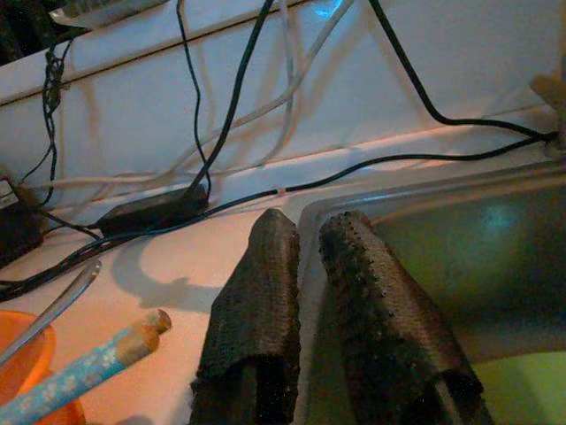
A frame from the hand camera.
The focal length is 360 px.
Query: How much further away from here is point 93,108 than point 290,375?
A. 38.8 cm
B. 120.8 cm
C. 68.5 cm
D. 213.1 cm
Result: A
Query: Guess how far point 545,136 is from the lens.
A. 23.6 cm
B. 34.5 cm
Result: B
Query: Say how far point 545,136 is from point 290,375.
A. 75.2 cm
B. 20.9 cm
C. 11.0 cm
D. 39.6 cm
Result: D
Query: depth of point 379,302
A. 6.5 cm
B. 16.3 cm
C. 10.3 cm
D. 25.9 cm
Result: A
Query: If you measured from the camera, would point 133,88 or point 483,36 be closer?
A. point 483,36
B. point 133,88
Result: A
